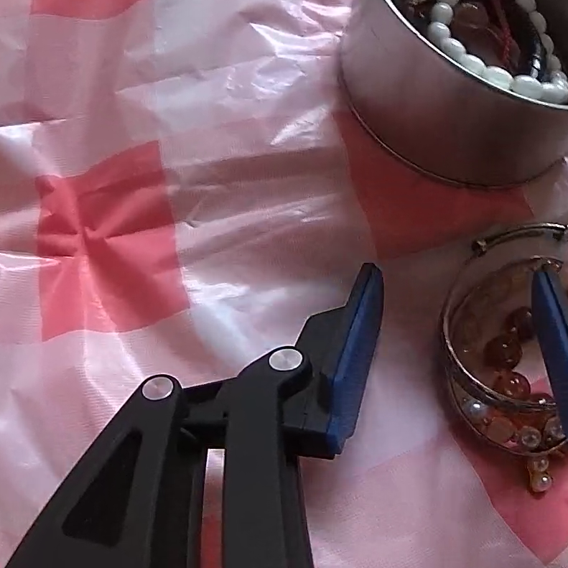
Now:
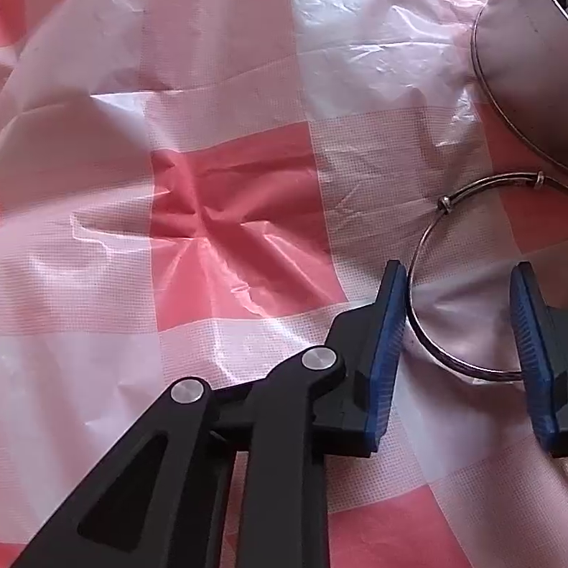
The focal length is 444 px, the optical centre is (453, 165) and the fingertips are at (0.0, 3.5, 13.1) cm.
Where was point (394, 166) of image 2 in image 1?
[242, 179]
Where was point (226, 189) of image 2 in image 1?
[96, 209]
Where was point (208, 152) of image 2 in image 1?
[84, 176]
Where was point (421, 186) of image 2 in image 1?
[271, 198]
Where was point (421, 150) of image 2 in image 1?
[270, 162]
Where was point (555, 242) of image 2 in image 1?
[420, 248]
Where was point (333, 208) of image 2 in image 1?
[182, 221]
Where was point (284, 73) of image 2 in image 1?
[142, 98]
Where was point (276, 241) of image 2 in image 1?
[135, 256]
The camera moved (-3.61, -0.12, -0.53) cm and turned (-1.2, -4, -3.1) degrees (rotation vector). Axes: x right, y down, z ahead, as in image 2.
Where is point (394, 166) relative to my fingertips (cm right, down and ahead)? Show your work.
Match in image 1: (242, 179)
Lens distortion: too large to triangulate
Estimated depth ≈ 12.7 cm
Right of the camera = (x − centre x) × depth ÷ focal length = (394 − 453) × 12.7 ÷ 444 = -1.7 cm
Down from the camera = (y − centre y) × depth ÷ focal length = (166 − 165) × 12.7 ÷ 444 = 0.0 cm
Offset = (right, down, depth) − fingertips = (-1.7, 0.0, 12.7) − (0.0, 3.5, 13.1) = (-1.7, -3.5, -0.4) cm
Between the fingers? no
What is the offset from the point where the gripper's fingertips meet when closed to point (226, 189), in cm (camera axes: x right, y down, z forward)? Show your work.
Match in image 1: (96, 209)
Lens distortion: too large to triangulate
Estimated depth ≈ 11.3 cm
Right of the camera ≈ -6.4 cm
Down from the camera ≈ 0.7 cm
Offset = (right, down, depth) − fingertips = (-6.4, 0.7, 11.3) − (0.0, 3.5, 13.1) = (-6.4, -2.8, -1.8) cm
Between the fingers? no
